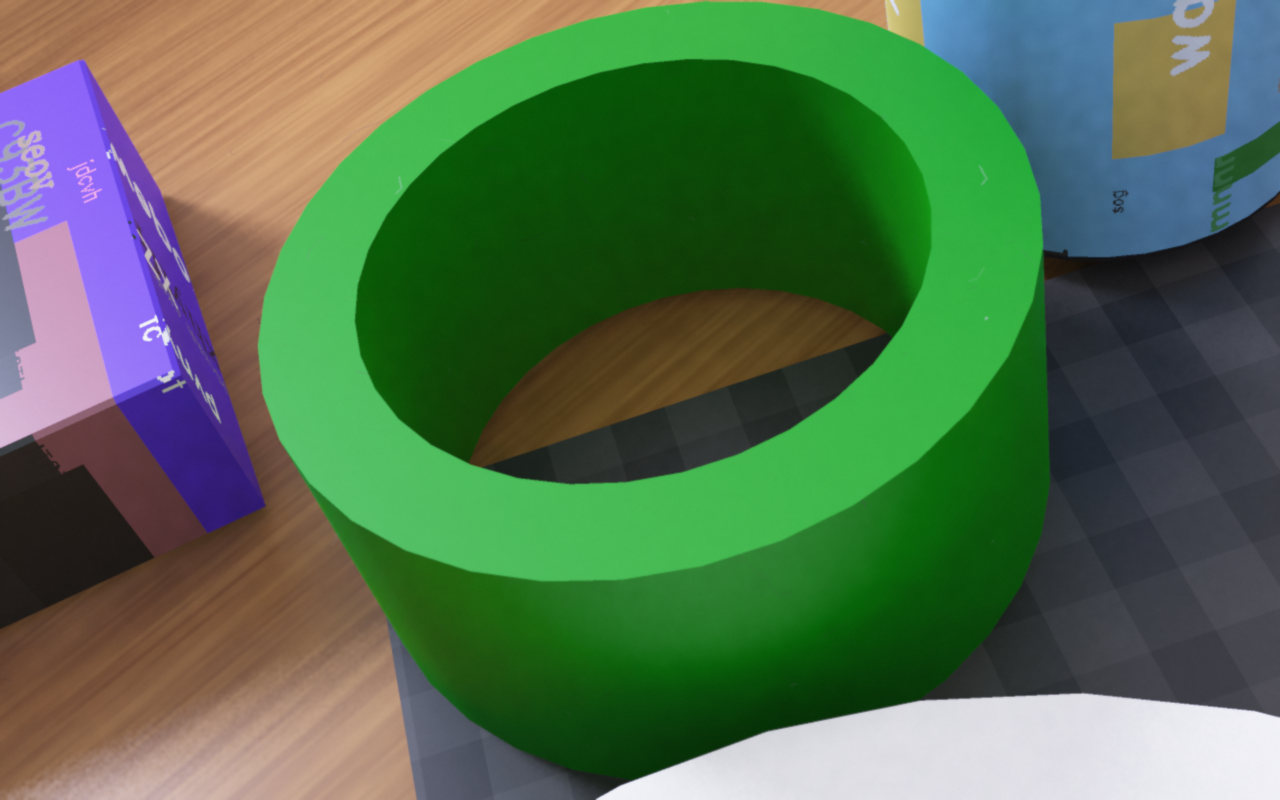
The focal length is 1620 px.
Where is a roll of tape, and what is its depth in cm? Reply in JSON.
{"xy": [609, 224], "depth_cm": 25.6}
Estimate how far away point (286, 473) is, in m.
0.265
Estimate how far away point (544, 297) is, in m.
0.260
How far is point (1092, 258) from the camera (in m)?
0.250
